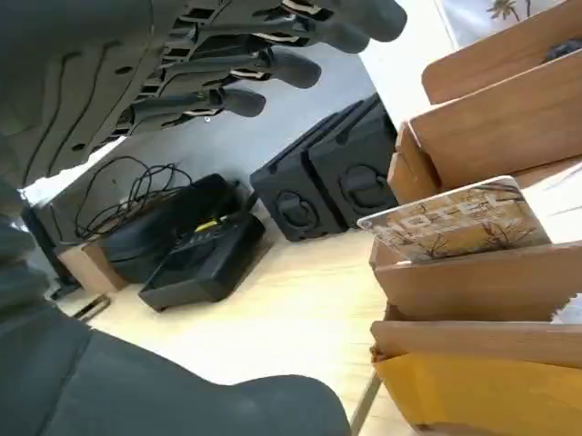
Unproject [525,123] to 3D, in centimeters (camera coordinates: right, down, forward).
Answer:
(11.7, -4.7, 18.7)

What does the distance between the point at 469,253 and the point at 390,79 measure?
0.697 ft

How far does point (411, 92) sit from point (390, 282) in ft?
0.734

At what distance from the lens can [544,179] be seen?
0.188 meters

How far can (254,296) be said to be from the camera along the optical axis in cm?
42.4

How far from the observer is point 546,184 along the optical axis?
0.593 feet

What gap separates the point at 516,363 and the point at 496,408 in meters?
0.029

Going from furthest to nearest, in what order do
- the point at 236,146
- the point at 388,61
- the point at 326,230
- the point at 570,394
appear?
the point at 236,146 → the point at 326,230 → the point at 388,61 → the point at 570,394

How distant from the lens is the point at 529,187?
0.611 ft

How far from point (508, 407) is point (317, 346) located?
0.165 m

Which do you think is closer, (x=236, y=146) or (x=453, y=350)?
(x=453, y=350)

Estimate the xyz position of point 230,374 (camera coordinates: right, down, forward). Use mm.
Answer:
(-50, 130, 325)

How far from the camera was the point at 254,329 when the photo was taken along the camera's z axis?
0.366 meters

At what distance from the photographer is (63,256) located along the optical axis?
2.828ft

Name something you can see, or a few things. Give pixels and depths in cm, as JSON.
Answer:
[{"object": "card", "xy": [458, 221], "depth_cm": 12.9}]

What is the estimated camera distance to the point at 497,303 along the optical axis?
0.484ft

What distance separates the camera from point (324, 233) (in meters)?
0.455
